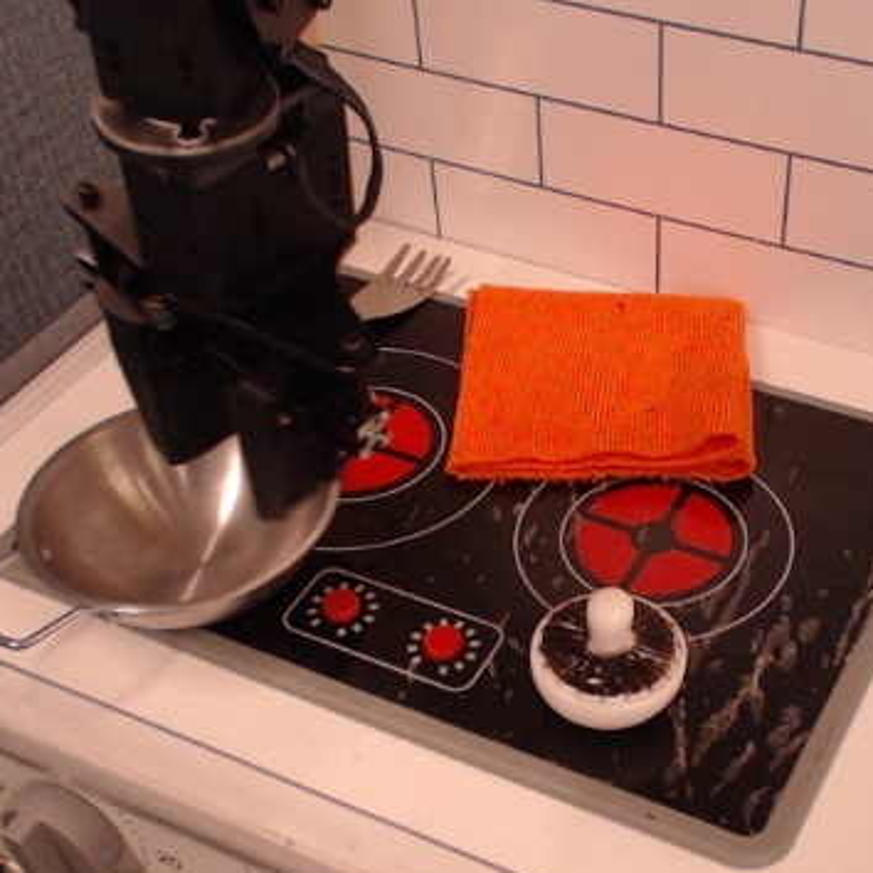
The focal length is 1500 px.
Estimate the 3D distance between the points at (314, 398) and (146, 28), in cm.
8.9
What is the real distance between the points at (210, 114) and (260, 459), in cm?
8.7
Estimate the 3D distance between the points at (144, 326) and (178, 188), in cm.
5.6
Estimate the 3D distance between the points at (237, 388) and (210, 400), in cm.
5.5
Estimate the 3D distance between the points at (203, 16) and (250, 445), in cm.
10.5
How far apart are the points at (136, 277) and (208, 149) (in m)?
0.069
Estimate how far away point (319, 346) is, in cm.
34.0
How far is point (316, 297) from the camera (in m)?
0.353
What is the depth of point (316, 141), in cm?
34.8
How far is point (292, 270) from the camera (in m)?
0.360
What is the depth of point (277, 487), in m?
0.375
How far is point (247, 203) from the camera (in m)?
0.339
